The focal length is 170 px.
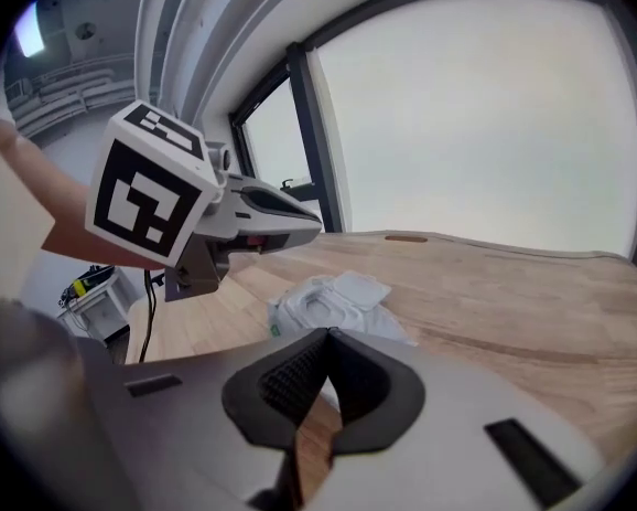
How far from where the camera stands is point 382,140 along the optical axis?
645 mm

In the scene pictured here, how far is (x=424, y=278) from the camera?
10.62 inches

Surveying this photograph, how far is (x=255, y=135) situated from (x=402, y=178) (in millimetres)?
1239

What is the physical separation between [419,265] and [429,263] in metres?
0.02

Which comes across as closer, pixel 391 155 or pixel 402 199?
pixel 391 155

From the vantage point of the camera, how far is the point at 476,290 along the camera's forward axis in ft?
0.66

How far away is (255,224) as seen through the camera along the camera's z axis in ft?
0.41

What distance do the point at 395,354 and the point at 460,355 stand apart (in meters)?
0.16

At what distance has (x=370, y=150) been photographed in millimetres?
709

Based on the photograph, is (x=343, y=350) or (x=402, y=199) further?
(x=402, y=199)

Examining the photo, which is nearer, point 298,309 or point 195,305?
point 298,309

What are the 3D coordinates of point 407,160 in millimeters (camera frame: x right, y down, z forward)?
(394, -423, 621)

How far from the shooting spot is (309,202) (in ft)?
3.57

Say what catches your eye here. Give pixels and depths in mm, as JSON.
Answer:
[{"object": "pack", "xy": [334, 305], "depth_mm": 211}]

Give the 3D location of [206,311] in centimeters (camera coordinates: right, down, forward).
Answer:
(-24.8, 12.6, 32.7)

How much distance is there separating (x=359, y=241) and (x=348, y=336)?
0.42 meters

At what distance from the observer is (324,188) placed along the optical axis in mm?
875

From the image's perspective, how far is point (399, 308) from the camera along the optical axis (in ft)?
0.76
